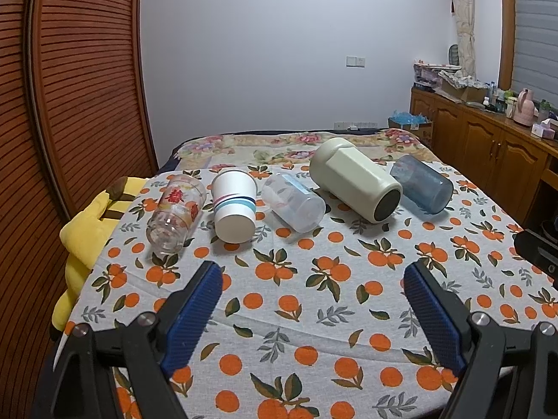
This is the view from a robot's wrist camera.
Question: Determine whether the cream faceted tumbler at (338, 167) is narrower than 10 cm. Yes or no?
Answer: yes

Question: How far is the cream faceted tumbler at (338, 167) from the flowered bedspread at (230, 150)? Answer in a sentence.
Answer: The real-world distance between the cream faceted tumbler at (338, 167) and the flowered bedspread at (230, 150) is approximately 103.1 cm.

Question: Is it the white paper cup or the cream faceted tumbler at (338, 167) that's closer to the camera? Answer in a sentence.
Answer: Of the two, the white paper cup and the cream faceted tumbler at (338, 167), the one nearest the camera is the white paper cup.

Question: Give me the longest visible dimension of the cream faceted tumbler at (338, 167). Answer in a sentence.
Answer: The physical length of the cream faceted tumbler at (338, 167) comes to roughly 15.0 cm.

